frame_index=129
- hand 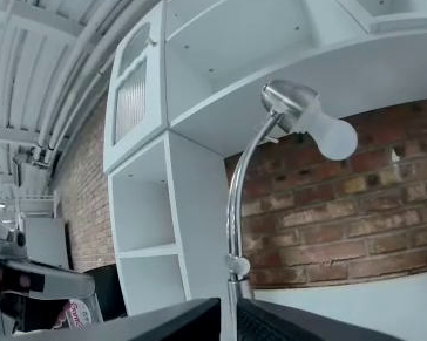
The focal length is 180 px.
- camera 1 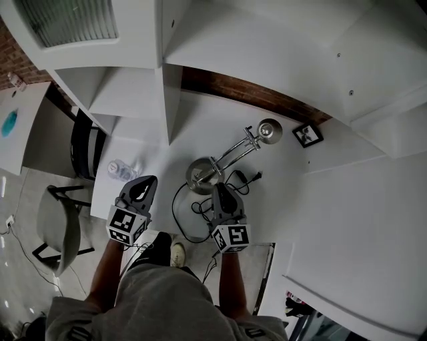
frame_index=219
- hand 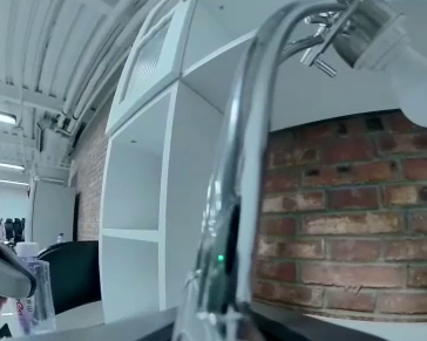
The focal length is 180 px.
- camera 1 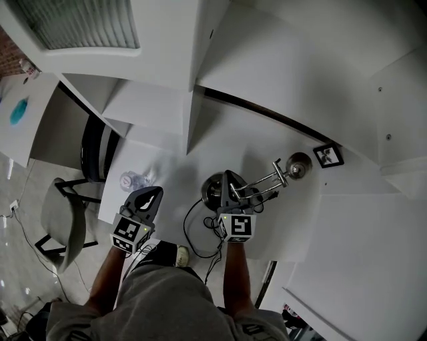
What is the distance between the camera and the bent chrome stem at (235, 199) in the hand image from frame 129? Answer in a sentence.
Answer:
It's about 148 millimetres away.
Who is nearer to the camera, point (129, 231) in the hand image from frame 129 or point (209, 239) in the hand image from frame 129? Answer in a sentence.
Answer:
It looks like point (209, 239) in the hand image from frame 129 is nearer.
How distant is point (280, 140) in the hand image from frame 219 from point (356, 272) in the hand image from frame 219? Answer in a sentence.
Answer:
That's roughly 382 millimetres.
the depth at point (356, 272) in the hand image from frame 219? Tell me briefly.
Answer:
265 millimetres or so.
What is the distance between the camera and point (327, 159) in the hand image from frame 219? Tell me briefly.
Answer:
Maybe 384 millimetres.
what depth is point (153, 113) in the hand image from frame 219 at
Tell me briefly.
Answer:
About 355 millimetres.
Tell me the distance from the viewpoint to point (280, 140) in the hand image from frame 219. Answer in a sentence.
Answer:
It's 478 millimetres away.
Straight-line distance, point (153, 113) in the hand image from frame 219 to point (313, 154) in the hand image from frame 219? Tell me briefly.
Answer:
About 374 millimetres, straight-line.
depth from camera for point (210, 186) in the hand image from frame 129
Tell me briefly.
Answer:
448 millimetres.
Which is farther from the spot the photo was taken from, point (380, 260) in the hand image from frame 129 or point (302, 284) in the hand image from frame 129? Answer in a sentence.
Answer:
That's point (302, 284) in the hand image from frame 129.
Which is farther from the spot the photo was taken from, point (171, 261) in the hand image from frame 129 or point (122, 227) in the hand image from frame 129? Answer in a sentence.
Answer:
Point (171, 261) in the hand image from frame 129 is farther.
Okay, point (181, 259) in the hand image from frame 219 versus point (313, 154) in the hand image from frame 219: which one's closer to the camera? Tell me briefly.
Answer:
Point (181, 259) in the hand image from frame 219.
